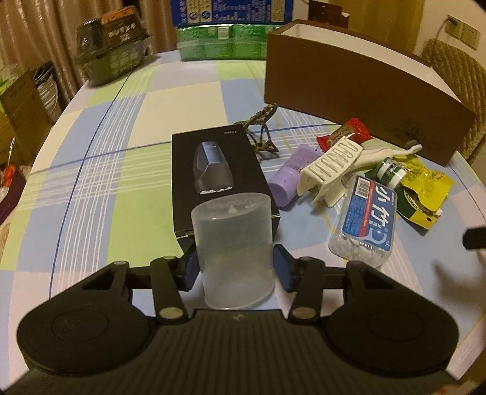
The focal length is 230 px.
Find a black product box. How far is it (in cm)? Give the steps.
Pixel: (212, 164)
Edge pixels: (172, 193), (265, 179)
Size in the image = sqrt((265 - 172)**2 + (193 - 179)**2) = 94 px
True size ~ 7.7 cm
Distance from the camera = focal length * true size / size in the image = 230 * 7.7 / 94 = 18.8 cm
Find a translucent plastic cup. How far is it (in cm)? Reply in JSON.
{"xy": [233, 246], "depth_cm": 12.6}
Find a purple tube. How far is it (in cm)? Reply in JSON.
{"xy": [289, 176], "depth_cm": 20.8}
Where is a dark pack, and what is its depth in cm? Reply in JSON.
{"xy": [116, 45], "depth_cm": 37.0}
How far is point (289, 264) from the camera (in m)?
0.106
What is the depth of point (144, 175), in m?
0.250
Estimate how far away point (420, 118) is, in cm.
23.3
